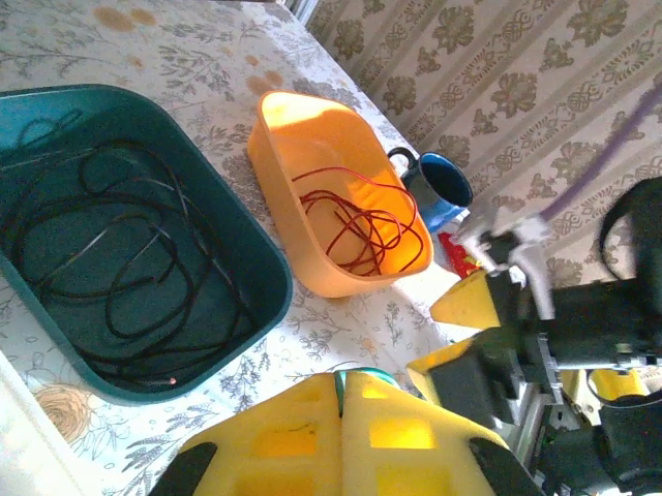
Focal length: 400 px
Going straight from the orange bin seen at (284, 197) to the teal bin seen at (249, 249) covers 7 centimetres.
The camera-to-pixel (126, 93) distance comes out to 33 centimetres.
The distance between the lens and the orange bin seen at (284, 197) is 39 centimetres.
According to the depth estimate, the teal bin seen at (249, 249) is 34 centimetres from the camera.
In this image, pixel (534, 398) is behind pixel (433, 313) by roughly 13 centimetres.
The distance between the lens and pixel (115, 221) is 33 centimetres.
